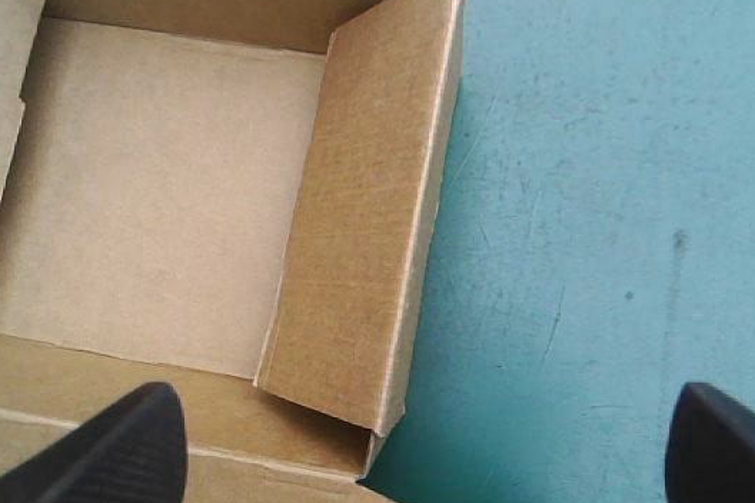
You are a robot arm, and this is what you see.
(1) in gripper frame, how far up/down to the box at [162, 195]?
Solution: 34 millimeters down
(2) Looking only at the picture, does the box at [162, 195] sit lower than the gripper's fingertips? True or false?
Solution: false
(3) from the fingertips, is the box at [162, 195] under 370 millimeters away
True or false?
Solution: true
